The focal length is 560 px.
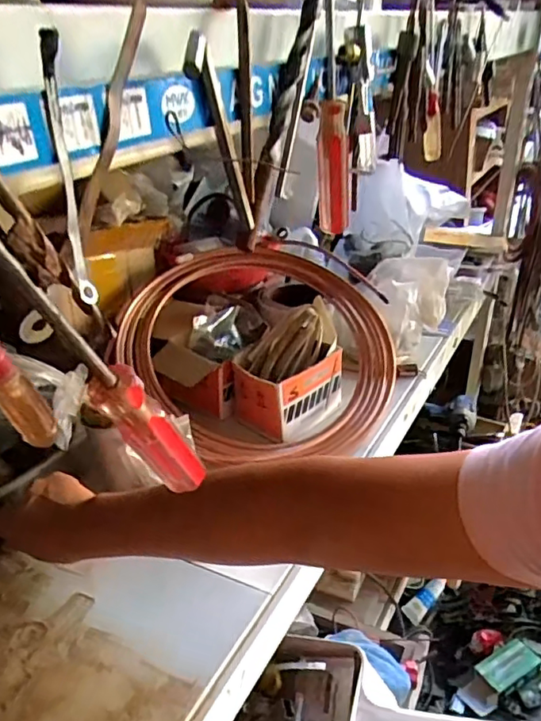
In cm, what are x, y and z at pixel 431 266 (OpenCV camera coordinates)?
(23.4, -13.1, 81.9)

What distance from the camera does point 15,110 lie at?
0.184 meters

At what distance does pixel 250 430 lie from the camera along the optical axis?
712 millimetres

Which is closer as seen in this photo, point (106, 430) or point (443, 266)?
point (106, 430)

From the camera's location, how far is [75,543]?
0.475 meters

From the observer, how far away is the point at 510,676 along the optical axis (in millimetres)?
1286

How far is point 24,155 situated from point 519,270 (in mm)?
1215

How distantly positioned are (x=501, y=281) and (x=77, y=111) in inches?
47.79

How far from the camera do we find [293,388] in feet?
2.151

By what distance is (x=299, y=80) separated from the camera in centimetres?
30.8

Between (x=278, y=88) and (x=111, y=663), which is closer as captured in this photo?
(x=278, y=88)

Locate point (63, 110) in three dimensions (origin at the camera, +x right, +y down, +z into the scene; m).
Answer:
(-0.065, -0.078, 0.198)

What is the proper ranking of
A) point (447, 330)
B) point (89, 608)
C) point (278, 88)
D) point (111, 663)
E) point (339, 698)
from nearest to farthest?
point (278, 88) < point (111, 663) < point (89, 608) < point (339, 698) < point (447, 330)

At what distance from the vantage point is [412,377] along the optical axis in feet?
2.586

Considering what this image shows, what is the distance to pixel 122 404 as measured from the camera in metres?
0.235

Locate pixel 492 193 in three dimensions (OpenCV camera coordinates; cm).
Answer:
(66.3, -48.6, 170.2)

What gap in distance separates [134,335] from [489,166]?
4.037ft

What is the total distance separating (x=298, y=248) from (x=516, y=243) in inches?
22.98

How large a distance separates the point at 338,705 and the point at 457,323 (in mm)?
640

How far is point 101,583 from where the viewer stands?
502mm

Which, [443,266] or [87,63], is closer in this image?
[87,63]

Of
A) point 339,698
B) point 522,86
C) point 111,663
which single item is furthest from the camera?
point 522,86

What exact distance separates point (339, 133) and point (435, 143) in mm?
210
